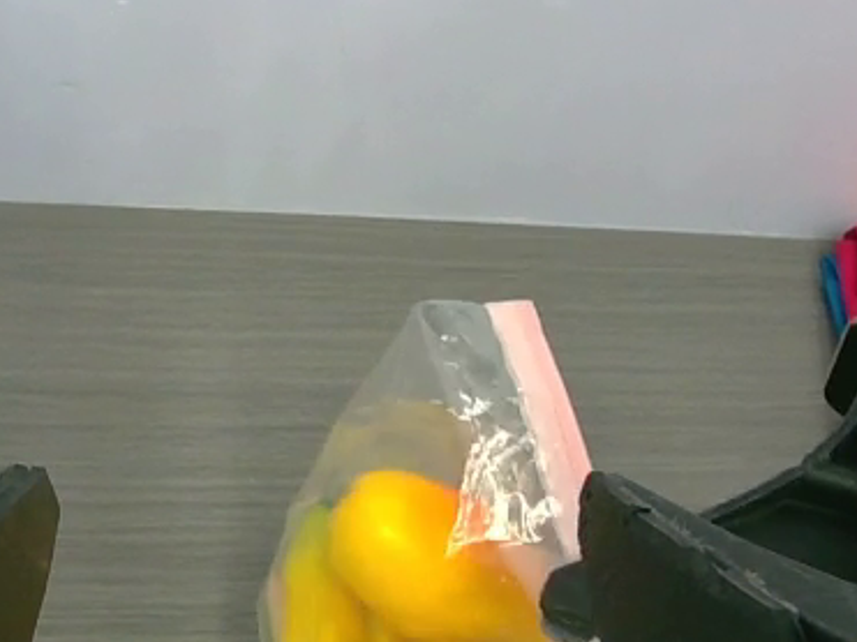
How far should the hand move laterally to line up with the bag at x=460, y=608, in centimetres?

right by 4.3 centimetres

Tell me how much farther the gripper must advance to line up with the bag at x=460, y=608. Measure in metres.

0.046 metres

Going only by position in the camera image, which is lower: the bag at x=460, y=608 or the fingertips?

the bag at x=460, y=608

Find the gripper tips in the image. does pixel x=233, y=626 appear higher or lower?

lower

